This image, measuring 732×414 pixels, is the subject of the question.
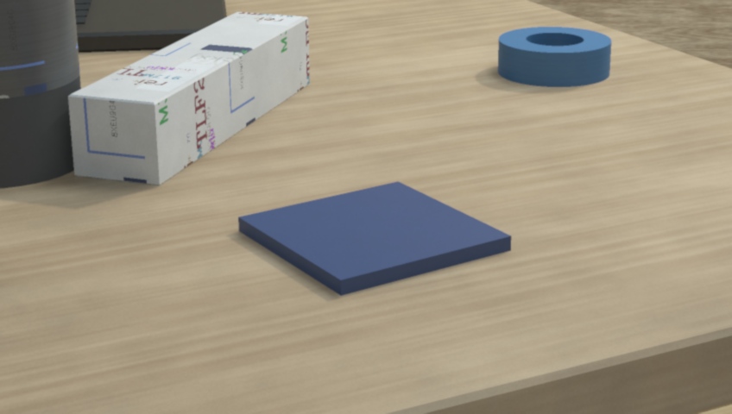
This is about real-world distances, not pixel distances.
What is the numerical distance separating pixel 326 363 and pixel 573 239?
5.57 inches

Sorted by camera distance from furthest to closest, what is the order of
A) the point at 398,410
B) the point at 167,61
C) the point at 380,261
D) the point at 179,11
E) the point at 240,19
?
the point at 179,11 → the point at 240,19 → the point at 167,61 → the point at 380,261 → the point at 398,410

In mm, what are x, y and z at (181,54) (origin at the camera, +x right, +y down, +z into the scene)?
(-88, -73, 676)

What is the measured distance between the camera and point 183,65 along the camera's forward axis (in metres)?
0.656

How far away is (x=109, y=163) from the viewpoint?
0.616 m

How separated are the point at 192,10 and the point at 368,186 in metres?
0.323

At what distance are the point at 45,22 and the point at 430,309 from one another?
0.225 m

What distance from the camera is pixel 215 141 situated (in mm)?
659

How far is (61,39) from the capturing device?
2.002ft

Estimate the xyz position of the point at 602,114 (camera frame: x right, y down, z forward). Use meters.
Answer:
(0.119, -0.047, 0.710)

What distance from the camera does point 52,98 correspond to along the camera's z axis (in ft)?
2.005

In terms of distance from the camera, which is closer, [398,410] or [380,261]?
[398,410]

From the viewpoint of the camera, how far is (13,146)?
0.606m

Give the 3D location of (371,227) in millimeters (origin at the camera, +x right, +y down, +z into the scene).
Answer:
(2, 8, 546)

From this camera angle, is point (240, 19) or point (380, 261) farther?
point (240, 19)

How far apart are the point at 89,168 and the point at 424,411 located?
0.254 metres

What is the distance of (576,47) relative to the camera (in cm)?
76.3

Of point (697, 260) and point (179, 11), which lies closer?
point (697, 260)

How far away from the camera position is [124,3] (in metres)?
0.913

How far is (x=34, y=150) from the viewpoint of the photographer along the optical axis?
24.06 inches

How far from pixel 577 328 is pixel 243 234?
149mm

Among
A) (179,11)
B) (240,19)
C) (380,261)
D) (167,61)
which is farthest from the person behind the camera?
(179,11)
